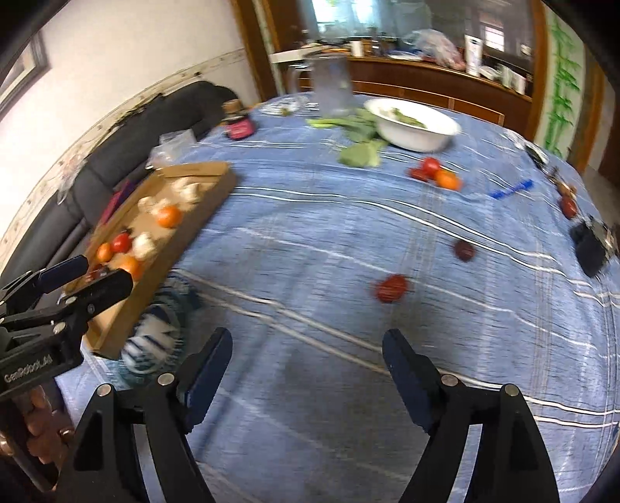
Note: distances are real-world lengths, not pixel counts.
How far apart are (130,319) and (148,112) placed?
123.6 centimetres

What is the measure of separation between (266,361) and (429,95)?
3.155 feet

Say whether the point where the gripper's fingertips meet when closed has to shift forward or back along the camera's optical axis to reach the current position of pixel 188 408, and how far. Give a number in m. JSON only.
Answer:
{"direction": "back", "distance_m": 0.068}

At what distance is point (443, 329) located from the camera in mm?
166

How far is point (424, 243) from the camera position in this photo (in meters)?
0.216

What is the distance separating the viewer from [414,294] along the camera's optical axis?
0.189 meters

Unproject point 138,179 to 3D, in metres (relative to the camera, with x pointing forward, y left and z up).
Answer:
(0.891, 0.820, 0.426)

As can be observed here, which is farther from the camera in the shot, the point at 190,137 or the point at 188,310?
the point at 190,137

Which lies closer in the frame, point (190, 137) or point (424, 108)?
point (424, 108)

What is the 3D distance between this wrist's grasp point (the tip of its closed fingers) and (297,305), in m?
0.075

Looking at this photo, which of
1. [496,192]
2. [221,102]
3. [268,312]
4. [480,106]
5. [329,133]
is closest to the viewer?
[268,312]

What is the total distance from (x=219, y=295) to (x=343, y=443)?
0.174 m

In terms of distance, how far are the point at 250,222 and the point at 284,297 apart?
0.112 metres

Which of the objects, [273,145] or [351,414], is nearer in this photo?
[351,414]

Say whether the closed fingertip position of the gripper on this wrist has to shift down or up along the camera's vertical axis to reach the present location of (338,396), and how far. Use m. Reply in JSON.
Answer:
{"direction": "down", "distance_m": 0.059}

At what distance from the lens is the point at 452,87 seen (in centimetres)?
53.6

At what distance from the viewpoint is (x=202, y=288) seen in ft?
0.758

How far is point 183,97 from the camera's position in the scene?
0.905 m

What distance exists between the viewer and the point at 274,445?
138 mm

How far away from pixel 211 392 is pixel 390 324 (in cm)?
14.5

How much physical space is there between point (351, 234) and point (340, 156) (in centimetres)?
15.7

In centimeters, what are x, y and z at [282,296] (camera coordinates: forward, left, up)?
(21.1, 2.1, -2.6)

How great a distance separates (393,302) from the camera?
0.621 feet

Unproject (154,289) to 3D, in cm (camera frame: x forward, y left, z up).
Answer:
(23.7, 17.7, -2.7)

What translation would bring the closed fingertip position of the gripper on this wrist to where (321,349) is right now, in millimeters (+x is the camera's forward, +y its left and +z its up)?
(49, -11, -29)

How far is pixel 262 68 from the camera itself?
1.080 metres

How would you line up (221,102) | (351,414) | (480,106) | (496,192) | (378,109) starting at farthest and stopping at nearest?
(221,102) → (480,106) → (378,109) → (496,192) → (351,414)
